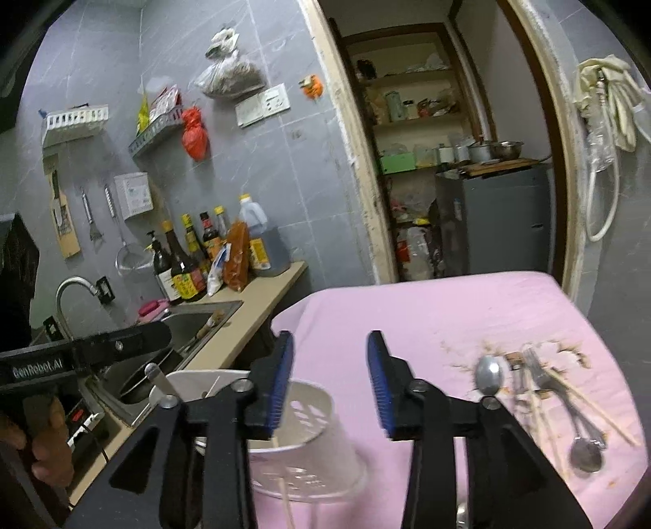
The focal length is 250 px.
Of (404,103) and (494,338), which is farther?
(404,103)

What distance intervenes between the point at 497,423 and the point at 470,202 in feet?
3.390

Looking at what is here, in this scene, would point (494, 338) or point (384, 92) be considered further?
point (384, 92)

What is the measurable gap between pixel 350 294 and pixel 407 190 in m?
1.642

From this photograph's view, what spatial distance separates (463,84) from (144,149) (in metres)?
1.955

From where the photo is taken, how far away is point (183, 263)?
675 millimetres

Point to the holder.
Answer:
(313, 431)

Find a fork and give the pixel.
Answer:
(536, 366)

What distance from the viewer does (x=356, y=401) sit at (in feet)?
0.891

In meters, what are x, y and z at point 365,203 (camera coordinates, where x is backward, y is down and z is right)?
(-0.667, -0.197, 0.105)

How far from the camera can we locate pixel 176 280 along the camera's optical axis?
674 mm

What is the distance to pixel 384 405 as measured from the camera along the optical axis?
0.077 metres

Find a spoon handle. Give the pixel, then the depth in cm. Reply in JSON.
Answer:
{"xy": [161, 380], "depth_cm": 18.9}

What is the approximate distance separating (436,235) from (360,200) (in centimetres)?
110.8

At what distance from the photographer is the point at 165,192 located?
79.6cm

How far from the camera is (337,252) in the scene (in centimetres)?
74.2

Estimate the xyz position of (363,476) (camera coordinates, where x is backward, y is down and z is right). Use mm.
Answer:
(-167, 180, 32)

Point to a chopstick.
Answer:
(284,488)

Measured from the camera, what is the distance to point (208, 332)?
0.491 meters

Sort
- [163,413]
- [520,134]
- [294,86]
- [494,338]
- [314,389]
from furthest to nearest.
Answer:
[520,134], [294,86], [494,338], [314,389], [163,413]

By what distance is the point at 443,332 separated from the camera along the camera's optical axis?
0.334 metres
